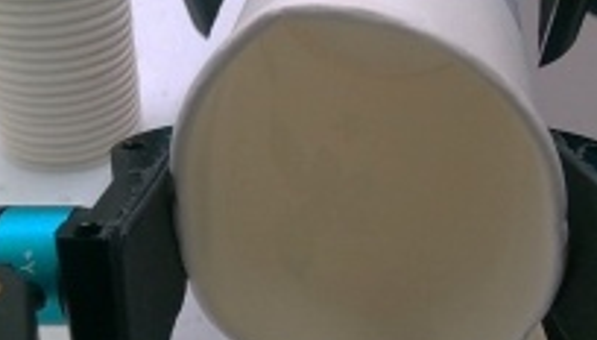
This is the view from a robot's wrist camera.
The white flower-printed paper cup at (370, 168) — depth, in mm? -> 84 mm
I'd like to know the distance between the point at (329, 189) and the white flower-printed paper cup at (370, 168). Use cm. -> 0.6 cm
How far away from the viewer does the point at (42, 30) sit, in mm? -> 264 mm
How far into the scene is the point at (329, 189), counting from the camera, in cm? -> 8.6 cm
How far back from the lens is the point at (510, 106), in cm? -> 7.7 cm
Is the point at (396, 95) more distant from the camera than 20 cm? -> nope
